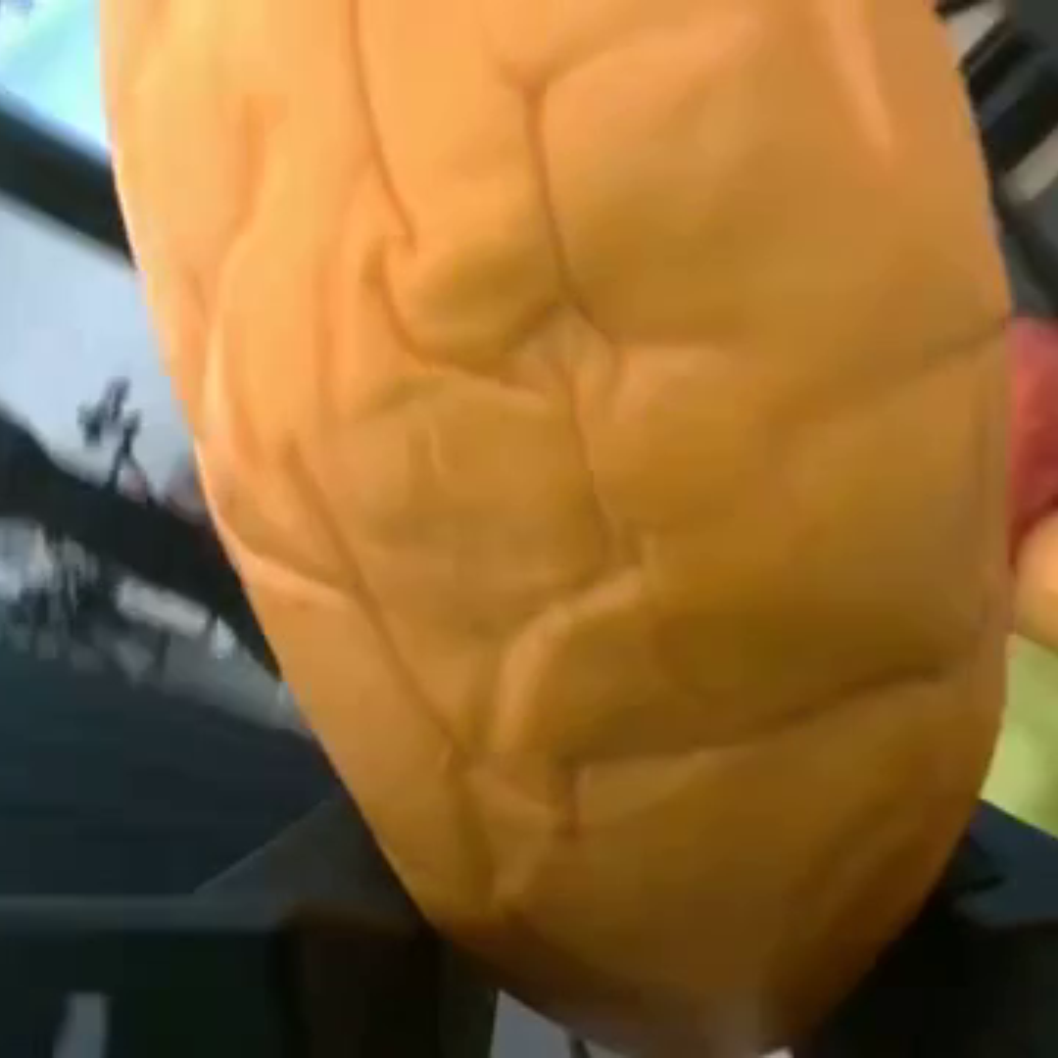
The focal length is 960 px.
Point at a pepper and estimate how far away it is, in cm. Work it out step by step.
Location: (606, 912)
Edge pixels: (216, 520), (1000, 520)
Span in the image = 1000 - 216 = 784 px
Actual span ≈ 5.1 cm
Depth = focal length * actual span / span in the image = 960 * 5.1 / 784 = 6.2 cm
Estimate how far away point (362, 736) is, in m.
0.063
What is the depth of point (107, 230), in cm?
46.8
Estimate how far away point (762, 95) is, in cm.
5.1
